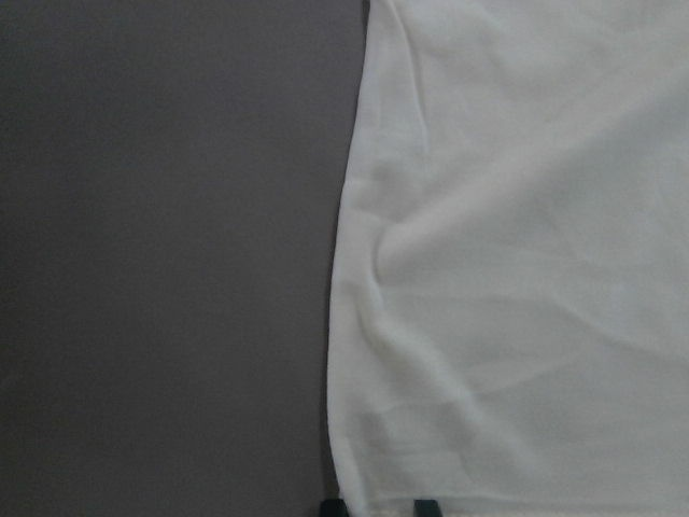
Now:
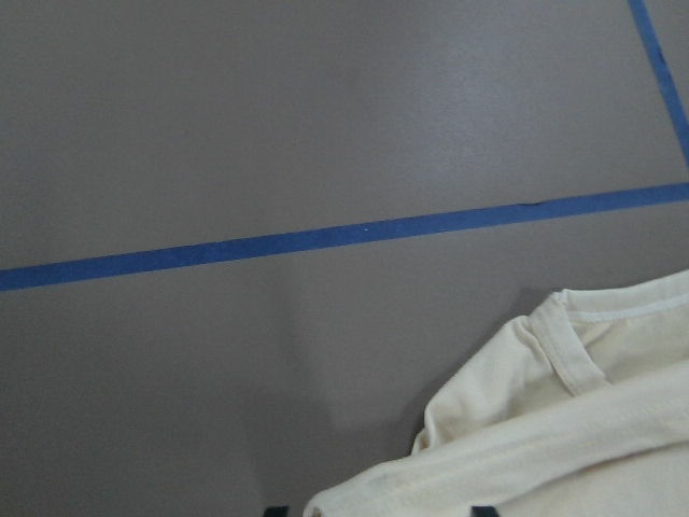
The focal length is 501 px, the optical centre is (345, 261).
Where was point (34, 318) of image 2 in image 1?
out of view
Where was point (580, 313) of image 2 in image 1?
out of view
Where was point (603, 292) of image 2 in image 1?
out of view
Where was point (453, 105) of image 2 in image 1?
out of view
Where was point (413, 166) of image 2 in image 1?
out of view
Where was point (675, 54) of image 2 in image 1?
out of view
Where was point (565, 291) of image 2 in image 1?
out of view
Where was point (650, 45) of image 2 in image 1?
out of view
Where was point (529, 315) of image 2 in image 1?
out of view
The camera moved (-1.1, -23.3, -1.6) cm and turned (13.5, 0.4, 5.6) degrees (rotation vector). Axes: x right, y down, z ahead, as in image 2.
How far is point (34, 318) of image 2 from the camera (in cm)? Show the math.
In image 1: out of view, so can't triangulate
Depth by eye ≈ 22.4 cm
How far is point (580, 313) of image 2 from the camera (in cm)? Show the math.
In image 1: out of view, so can't triangulate
Depth by eye ≈ 23.5 cm
